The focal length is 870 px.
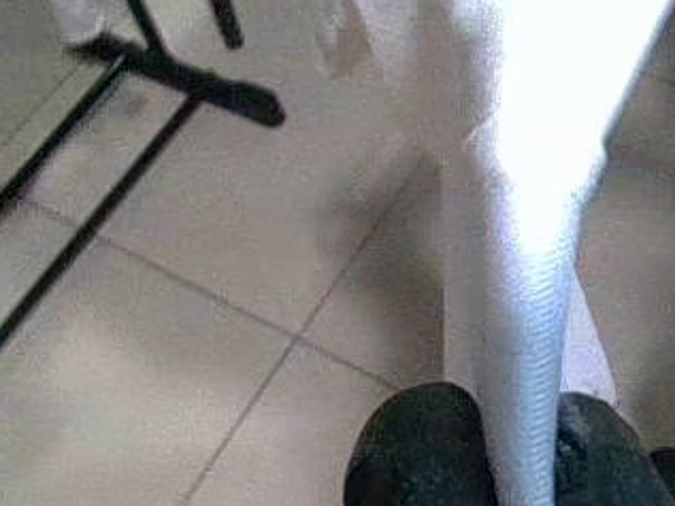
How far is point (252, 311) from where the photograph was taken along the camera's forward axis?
1020 mm

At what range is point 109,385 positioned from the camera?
998 millimetres

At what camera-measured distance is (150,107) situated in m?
1.207

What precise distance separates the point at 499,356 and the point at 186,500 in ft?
2.967

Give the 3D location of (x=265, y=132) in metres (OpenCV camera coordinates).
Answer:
(-0.091, -0.149, 1.158)

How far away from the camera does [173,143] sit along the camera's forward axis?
1169mm

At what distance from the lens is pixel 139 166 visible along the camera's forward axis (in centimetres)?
115.0

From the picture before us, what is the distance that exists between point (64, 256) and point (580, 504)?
1085 millimetres

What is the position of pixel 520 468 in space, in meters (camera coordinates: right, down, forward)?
(0.015, 0.017, 0.067)

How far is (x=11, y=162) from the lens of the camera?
1.193 metres

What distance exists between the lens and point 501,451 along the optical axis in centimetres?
6.8

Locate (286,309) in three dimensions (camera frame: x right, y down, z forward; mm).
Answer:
(-58, 70, 1016)

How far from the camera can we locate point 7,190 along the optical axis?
1.154 metres

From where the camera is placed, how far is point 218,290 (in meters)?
1.041

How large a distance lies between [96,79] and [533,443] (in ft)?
4.092

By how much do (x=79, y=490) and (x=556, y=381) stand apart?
95.1 cm
